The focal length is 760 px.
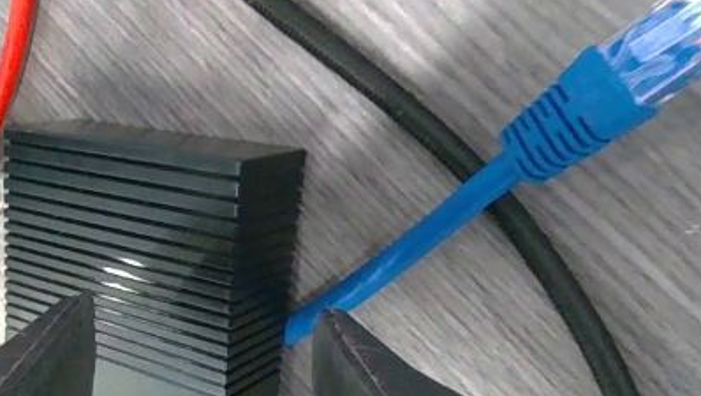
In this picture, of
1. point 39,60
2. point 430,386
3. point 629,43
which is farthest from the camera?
point 39,60

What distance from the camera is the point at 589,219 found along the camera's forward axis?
15.2 centimetres

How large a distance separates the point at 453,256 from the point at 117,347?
75 mm

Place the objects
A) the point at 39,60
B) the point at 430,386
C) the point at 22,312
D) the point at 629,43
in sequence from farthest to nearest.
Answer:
the point at 39,60, the point at 22,312, the point at 629,43, the point at 430,386

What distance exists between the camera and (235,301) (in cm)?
15.2

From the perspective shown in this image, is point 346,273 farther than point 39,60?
No

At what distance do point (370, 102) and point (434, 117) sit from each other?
0.58 inches

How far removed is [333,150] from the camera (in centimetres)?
16.8

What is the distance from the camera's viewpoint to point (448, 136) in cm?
15.5

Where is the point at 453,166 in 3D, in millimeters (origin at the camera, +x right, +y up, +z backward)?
(19, 6, -155)

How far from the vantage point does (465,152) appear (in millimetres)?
154

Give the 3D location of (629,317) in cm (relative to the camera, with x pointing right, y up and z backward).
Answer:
(5.1, -2.3, -15.2)

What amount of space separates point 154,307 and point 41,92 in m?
0.08

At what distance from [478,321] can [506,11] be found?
62 millimetres

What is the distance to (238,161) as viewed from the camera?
5.70 inches

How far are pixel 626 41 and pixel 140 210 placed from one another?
0.09 meters

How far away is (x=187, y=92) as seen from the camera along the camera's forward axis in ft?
0.59

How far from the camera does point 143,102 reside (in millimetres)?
185

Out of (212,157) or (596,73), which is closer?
(596,73)

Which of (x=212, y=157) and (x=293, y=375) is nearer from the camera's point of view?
(x=212, y=157)

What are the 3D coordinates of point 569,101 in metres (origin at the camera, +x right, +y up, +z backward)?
(0.034, 0.015, -0.130)

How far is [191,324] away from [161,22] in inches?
2.89

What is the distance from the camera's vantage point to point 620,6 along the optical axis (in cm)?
14.2
